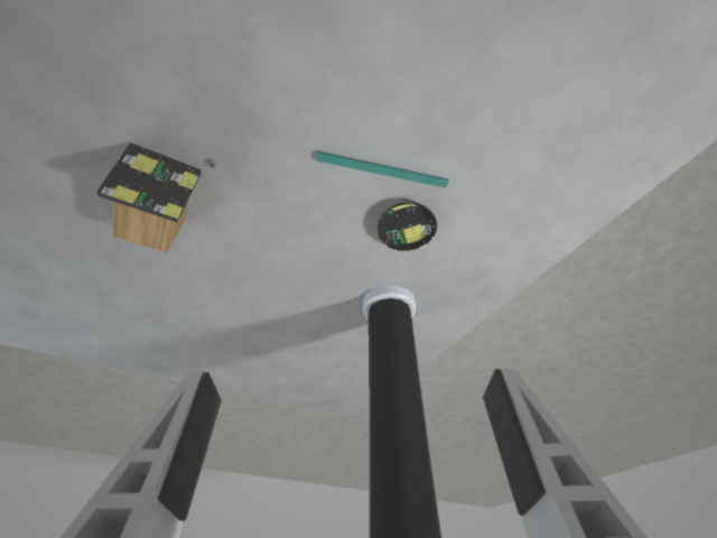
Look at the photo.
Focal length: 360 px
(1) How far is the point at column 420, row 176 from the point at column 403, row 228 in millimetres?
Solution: 82 mm
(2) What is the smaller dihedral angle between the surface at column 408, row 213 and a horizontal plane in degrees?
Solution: 0 deg
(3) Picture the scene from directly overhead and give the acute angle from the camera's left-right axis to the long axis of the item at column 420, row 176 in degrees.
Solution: 13 deg
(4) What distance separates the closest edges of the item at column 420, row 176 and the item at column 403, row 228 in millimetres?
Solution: 25 mm
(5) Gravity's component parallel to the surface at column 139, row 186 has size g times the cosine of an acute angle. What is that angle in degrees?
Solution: 13 deg
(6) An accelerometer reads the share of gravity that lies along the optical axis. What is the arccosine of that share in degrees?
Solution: 46 deg
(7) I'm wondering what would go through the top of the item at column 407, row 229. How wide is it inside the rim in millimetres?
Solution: 78 mm
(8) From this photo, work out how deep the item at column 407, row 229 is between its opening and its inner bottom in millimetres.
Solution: 16 mm
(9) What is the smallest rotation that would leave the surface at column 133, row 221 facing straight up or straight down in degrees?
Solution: 0 deg
